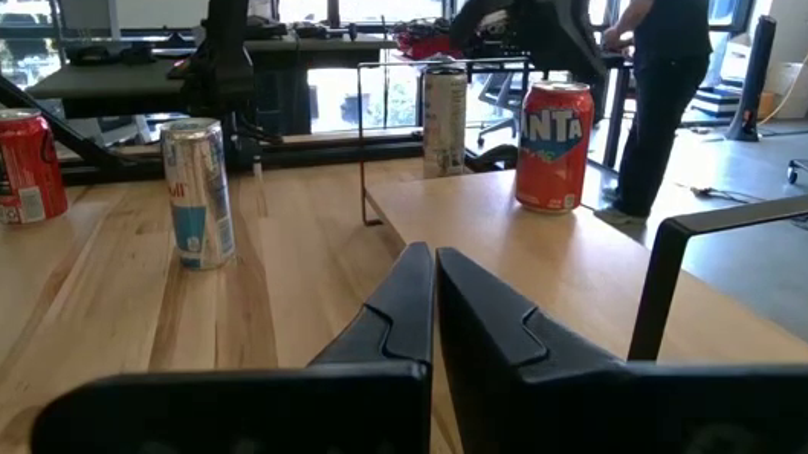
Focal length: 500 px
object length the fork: Can't see any fork
